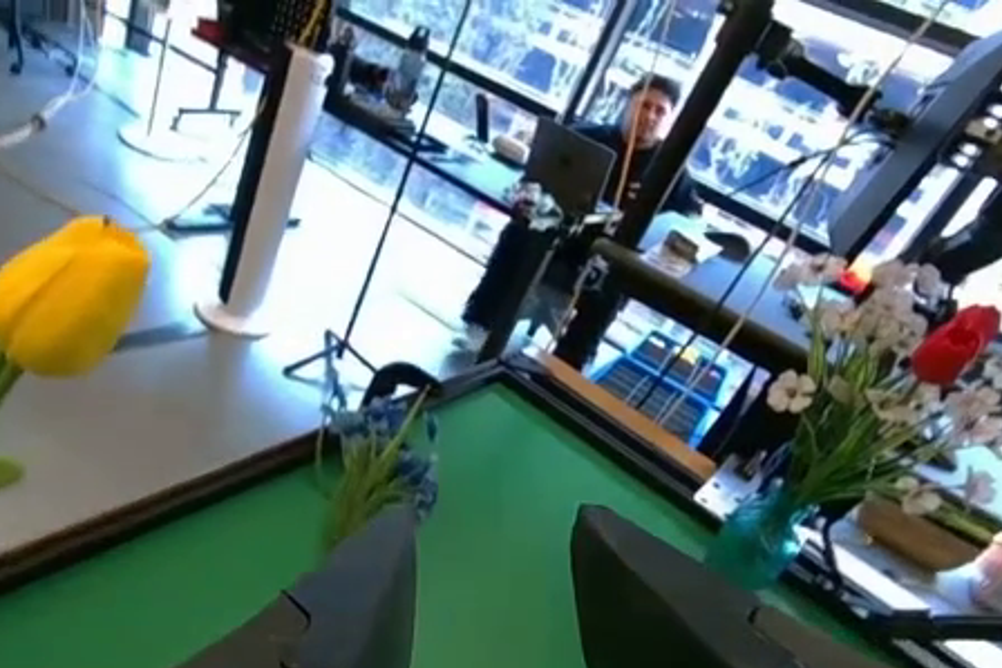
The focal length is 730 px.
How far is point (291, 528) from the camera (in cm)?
58.6
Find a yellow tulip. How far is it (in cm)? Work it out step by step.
Pixel: (68, 289)
Endpoints: (10, 355), (130, 235)
Size in the image = √((130 - 10)² + (355 - 235)²) = 170 px
Actual size ≈ 4.5 cm
Distance from the camera = focal length · actual size / size in the image = 730 · 4.5 / 170 = 19.3 cm
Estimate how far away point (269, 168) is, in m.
2.279
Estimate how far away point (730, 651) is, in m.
0.071
